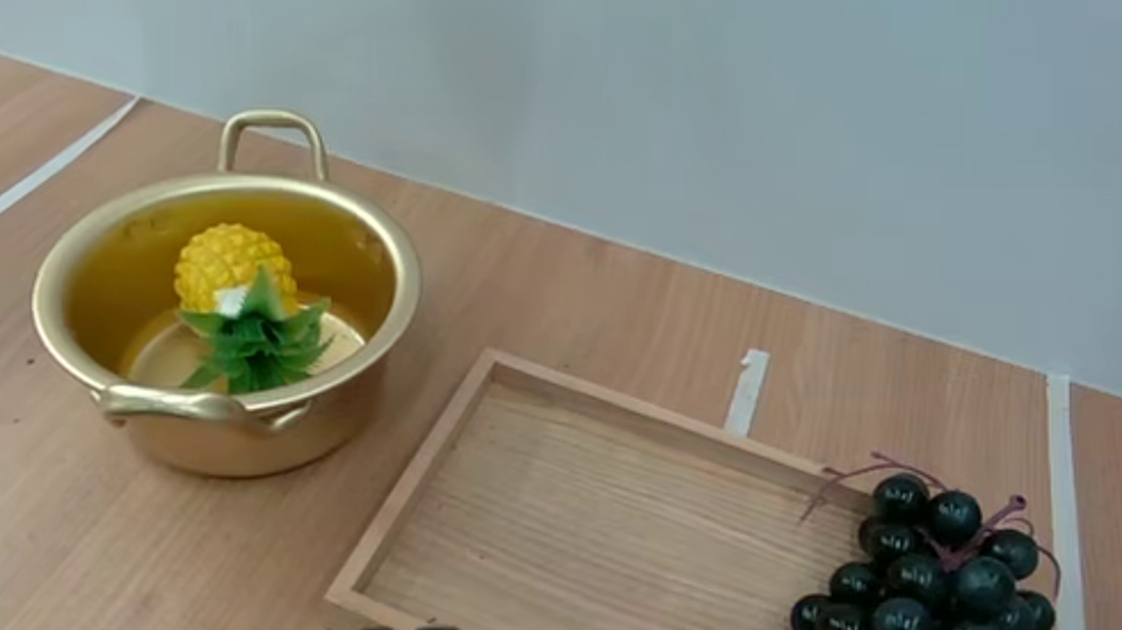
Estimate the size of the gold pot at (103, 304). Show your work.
Physical size ≈ 16.0 cm
Edge pixels: (140, 190), (350, 437)
Size in the image = √((350 − 140)² + (437 − 190)²) = 324 px
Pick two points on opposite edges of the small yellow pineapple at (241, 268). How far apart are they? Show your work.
Physical size ≈ 5.3 cm
Edge pixels: (177, 268), (291, 268)
Size in the image = 291 − 177 = 114 px
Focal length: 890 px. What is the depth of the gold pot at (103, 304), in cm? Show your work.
Distance from the camera = focal length × physical size ÷ size in the image = 890 × 16.0 ÷ 324 = 44.0 cm
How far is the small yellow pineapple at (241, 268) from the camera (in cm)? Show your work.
Distance from the camera = focal length × physical size ÷ size in the image = 890 × 5.3 ÷ 114 = 41.4 cm
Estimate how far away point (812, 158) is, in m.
0.47
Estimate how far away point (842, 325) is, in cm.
51.8
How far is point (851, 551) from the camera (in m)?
0.40
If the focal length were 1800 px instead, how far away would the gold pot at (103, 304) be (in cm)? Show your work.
Distance from the camera = focal length × physical size ÷ size in the image = 1800 × 16.0 ÷ 324 = 88.9 cm
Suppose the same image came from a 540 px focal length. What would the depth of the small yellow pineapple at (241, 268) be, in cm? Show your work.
Distance from the camera = focal length × physical size ÷ size in the image = 540 × 5.3 ÷ 114 = 25.1 cm
